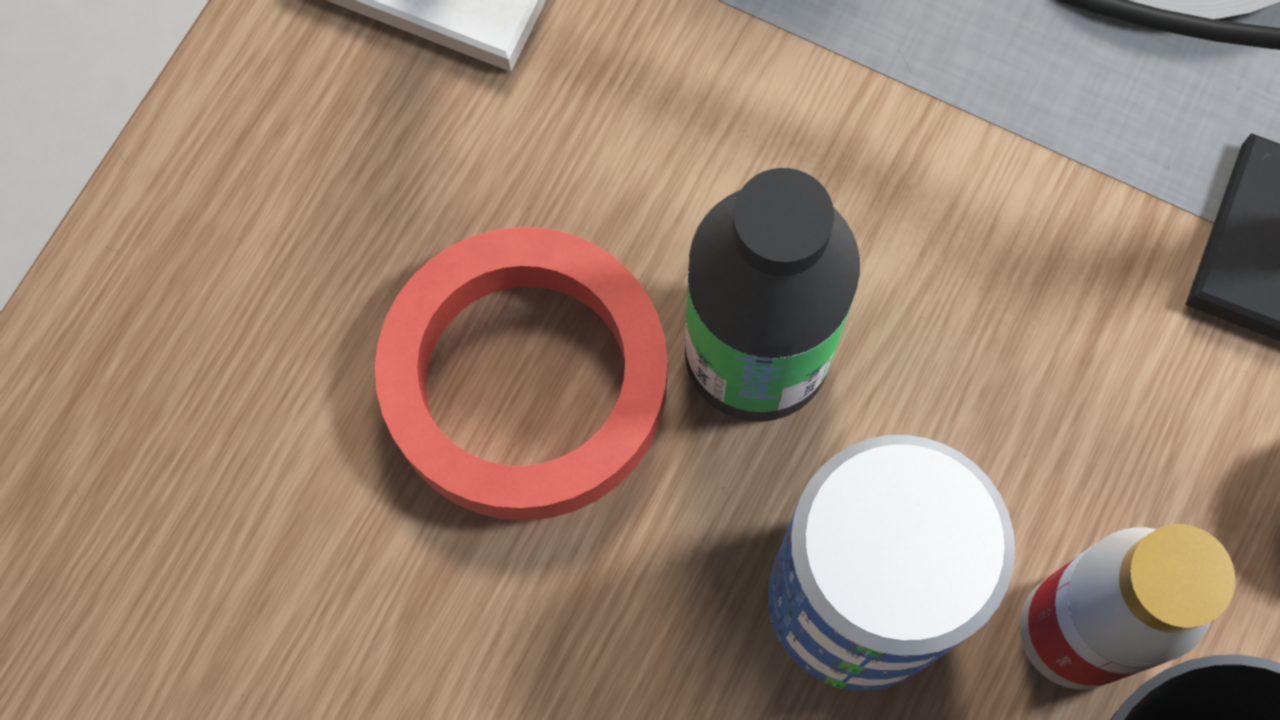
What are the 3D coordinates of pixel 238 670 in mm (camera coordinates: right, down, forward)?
(-145, 112, 604)

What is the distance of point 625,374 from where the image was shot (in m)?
0.608

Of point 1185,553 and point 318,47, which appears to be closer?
point 1185,553

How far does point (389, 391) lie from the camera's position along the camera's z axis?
607 millimetres

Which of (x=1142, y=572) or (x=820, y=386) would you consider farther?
(x=820, y=386)

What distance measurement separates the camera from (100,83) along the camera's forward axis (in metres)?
1.400

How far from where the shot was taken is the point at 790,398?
1.972ft

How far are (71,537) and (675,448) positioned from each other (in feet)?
0.741

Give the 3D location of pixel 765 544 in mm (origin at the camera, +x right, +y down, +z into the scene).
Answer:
(46, 68, 614)

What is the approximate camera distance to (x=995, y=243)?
646 millimetres

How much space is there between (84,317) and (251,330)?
6.5 cm

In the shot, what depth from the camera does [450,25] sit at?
65.7 centimetres

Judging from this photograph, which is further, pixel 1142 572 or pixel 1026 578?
pixel 1026 578

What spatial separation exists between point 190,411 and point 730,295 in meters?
0.229

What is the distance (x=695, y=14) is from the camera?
2.214 feet

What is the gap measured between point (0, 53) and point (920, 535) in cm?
115.1

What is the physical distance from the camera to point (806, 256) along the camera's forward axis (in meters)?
0.494

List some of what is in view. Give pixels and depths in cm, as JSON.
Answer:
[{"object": "bottle", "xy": [768, 295], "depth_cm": 51.6}]
